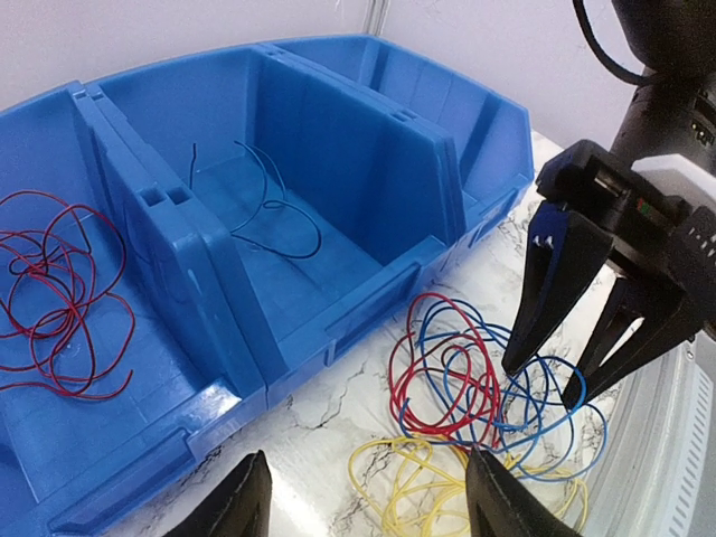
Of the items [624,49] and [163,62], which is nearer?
[163,62]

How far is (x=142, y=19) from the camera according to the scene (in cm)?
40.9

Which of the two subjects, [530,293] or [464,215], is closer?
[530,293]

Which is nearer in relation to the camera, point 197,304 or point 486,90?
point 197,304

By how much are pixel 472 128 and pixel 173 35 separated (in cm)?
49.2

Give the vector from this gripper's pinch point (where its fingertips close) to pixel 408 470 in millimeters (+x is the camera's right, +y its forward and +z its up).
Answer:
(24, 98, -55)

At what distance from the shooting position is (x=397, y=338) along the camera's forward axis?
248 millimetres

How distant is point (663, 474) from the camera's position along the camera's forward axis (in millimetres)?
208

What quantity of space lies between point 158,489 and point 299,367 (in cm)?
8.8

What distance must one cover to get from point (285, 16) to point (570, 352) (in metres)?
0.71

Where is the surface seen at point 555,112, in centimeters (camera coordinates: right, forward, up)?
(35.0, 58.9, 30.0)

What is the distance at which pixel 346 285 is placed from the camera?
266 mm

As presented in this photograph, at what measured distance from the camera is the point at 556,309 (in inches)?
5.58

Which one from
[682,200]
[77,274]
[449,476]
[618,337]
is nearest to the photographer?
[682,200]

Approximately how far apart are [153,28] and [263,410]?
0.59m

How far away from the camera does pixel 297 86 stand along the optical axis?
0.26 meters

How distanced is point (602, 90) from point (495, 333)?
53.7 centimetres

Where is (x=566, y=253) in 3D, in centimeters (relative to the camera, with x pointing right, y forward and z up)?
(7.8, 13.2, 0.9)

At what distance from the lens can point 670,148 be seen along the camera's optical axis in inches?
4.65

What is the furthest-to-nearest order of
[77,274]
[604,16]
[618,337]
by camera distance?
1. [604,16]
2. [77,274]
3. [618,337]

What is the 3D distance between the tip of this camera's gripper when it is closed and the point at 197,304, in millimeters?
78

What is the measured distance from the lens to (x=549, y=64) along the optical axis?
55.1 centimetres

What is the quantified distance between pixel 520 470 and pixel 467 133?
0.972 ft

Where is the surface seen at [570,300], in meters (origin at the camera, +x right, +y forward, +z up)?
(0.083, 0.138, -0.010)

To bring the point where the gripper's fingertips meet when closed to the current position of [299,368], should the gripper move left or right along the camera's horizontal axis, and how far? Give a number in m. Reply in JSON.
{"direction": "left", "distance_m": 0.030}

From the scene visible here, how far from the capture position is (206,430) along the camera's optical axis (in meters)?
0.13

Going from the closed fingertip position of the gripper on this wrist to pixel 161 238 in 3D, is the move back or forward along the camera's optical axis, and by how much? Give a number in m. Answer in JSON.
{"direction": "forward", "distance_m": 0.025}
